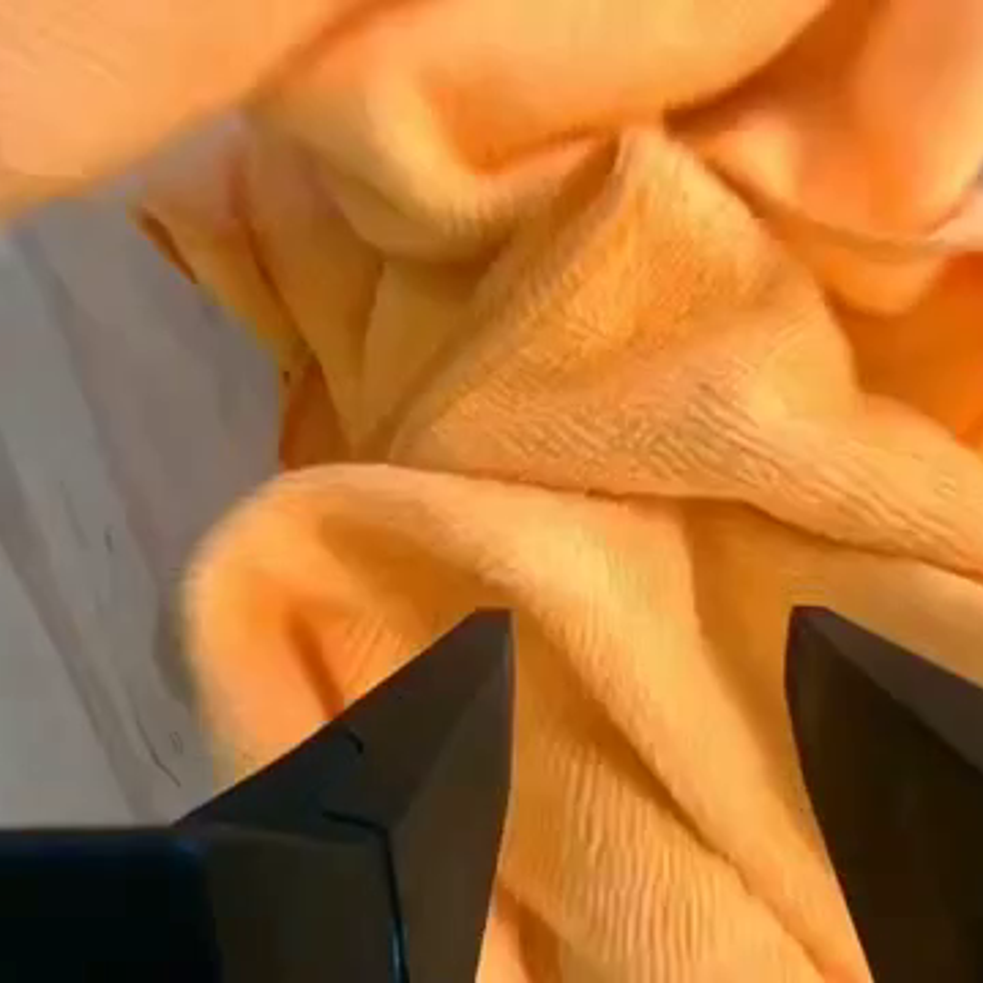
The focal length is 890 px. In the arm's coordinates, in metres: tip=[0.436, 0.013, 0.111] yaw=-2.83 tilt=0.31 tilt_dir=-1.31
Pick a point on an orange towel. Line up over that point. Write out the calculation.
Orange towel: pixel (651, 301)
Spot straight below the gripper: (637, 613)
Gap right in the image: about 0.001 m
Gap up in the image: about 0.046 m
Image right, in the arm's axes = (cos(yaw), sin(yaw)) = (cos(-2.83), sin(-2.83)) = (-0.952, -0.307)
Image up, in the arm's axes = (-sin(yaw), cos(yaw)) = (0.307, -0.952)
Move = gap right * image right + gap up * image up = 0.001 * (-0.952, -0.307) + 0.046 * (0.307, -0.952) = (0.013, -0.044) m
Target = tip + move = (0.436, 0.013) + (0.013, -0.044) = (0.449, -0.031) m
Distance to move = sqrt(0.013^2 + (-0.044)^2) = 0.046 m
Already lined up (within 0.02 m)? 0.046 >= 0.02, so no
